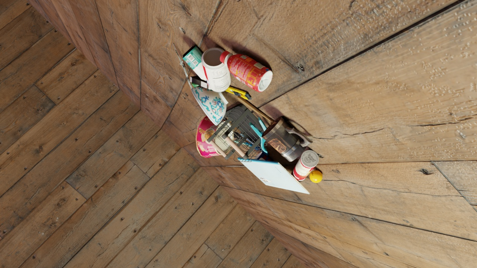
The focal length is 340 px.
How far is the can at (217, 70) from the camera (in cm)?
95.1
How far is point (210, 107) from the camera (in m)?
1.070
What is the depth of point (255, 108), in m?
1.043
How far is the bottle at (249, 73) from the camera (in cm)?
83.0
